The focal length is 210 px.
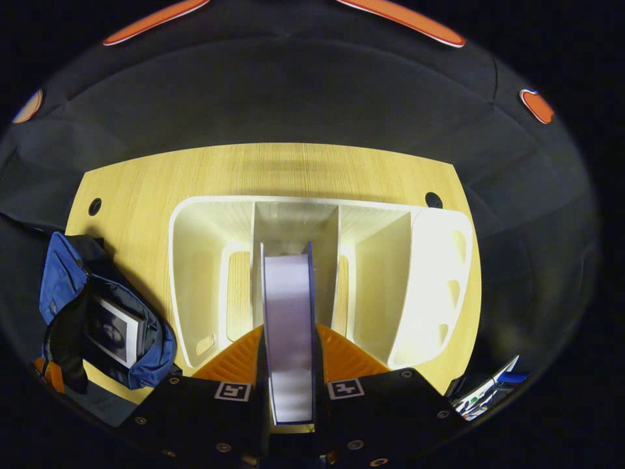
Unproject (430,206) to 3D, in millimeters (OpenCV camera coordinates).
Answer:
(281, -76, 433)

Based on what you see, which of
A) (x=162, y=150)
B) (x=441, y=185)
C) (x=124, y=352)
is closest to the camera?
(x=124, y=352)

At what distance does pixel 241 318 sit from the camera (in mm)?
329

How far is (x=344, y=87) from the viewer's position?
8.62 inches

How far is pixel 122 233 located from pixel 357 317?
53.3 centimetres

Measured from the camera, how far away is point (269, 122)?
31.8 cm

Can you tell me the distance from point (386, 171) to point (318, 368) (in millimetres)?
455

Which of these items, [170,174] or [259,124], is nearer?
[259,124]

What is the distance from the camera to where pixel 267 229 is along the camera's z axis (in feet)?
0.841

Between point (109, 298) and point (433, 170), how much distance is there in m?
0.811

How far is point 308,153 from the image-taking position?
1.386 feet

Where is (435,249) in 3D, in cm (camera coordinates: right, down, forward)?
(14.4, 1.8, 21.1)

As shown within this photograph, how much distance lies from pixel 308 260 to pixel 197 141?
0.410m

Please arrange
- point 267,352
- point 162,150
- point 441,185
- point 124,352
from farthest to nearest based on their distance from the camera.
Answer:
point 441,185 > point 162,150 > point 124,352 > point 267,352

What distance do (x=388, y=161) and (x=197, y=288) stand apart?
482 mm

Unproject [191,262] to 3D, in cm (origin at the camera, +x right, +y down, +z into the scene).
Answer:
(-14.8, 3.9, 22.5)

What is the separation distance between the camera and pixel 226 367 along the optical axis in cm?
8.0

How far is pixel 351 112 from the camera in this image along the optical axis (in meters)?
0.286

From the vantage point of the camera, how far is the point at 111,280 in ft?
0.838

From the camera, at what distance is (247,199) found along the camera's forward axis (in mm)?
187

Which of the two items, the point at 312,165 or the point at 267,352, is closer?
the point at 267,352

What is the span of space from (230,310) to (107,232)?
0.376 m
